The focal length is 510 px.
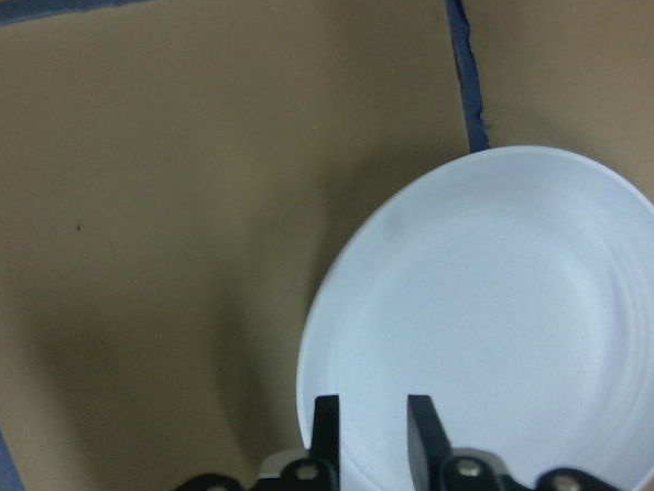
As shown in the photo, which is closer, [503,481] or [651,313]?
[503,481]

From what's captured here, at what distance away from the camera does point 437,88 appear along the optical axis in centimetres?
23.4

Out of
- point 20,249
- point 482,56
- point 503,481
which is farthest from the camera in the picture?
point 482,56

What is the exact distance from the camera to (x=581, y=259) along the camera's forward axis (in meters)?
0.25

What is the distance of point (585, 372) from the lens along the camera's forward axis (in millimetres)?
268

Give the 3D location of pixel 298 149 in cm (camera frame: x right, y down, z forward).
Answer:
(-1.2, -4.3, 22.6)

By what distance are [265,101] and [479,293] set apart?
0.14 meters

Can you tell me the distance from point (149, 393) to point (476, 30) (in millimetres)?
222

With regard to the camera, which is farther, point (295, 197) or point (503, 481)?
point (295, 197)

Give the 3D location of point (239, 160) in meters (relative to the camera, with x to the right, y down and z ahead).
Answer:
(-0.038, -0.037, 0.222)

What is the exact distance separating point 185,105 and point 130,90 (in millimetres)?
22

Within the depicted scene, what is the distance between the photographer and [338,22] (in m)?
0.22

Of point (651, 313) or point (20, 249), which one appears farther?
point (651, 313)

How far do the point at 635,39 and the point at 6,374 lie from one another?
1.081ft

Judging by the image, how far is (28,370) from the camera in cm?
22.0

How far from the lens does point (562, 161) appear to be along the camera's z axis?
22.2cm

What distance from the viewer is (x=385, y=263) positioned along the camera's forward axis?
0.23 meters

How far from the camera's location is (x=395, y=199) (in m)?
0.21

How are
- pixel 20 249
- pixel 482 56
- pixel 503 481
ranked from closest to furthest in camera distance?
pixel 503 481 < pixel 20 249 < pixel 482 56

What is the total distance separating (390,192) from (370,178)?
0.01 m

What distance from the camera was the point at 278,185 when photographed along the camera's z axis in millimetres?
227

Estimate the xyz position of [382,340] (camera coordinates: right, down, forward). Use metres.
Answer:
(0.026, 0.045, 0.242)

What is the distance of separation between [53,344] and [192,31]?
0.14 metres
